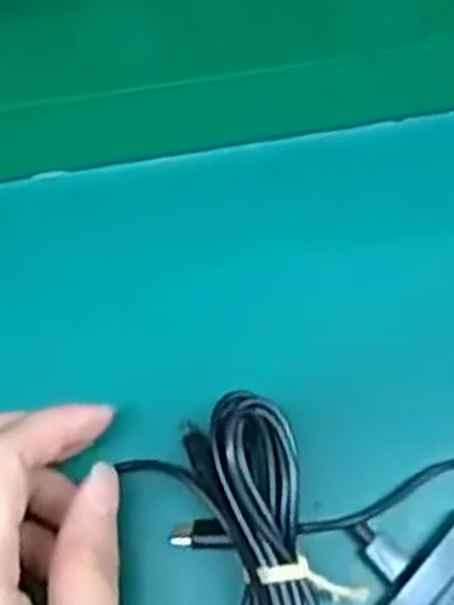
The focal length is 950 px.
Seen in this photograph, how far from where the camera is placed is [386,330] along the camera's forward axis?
395 millimetres

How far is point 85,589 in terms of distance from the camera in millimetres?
288

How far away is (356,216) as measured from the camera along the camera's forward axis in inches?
15.76

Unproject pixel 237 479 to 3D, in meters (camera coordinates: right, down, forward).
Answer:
(0.004, 0.056, 0.321)

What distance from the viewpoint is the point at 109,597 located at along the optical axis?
291mm

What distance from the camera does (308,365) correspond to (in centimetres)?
39.4

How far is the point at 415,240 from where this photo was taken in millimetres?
397

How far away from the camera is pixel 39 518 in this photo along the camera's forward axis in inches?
13.03

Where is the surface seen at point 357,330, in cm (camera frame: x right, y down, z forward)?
(5.5, 1.1, 39.7)

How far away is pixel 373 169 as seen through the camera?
399 mm

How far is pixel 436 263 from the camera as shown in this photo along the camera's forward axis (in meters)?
0.394
